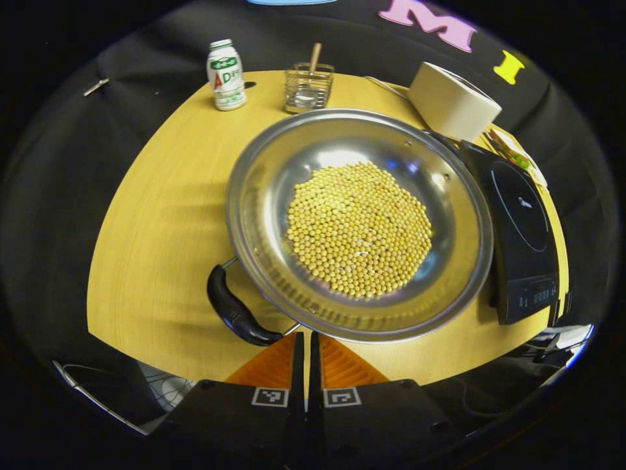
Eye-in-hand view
Please report the distance between the lens and pixel (187,346). Use mm. Format: JSON
=> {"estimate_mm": 164}
How far away does pixel (221,148) sit from the point where this was shot in mm? Format: JSON
=> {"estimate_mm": 276}
Determine the distance from pixel (207,153) to pixel (201,176). Use mm. Format: JSON
=> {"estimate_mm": 55}
Give me the range from the camera to pixel (387,346). Use mm. Format: JSON
=> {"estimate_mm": 194}
Is pixel (201,176) set back farther from the camera than pixel (211,267)? Format: JSON
=> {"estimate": true}
Please give distance of pixel (221,148) from pixel (187,346). Use mm. Format: JSON
=> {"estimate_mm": 310}
